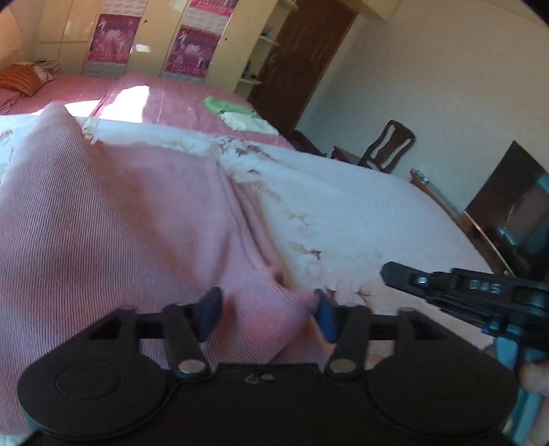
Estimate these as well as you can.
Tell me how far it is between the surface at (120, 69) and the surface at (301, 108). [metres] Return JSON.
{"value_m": 2.354}

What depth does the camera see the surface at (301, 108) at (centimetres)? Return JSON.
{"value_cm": 318.7}

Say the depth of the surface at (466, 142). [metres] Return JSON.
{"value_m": 1.584}

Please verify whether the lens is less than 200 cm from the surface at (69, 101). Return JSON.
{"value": true}

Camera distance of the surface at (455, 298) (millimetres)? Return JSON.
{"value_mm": 167}

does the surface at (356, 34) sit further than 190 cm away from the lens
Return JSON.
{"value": true}

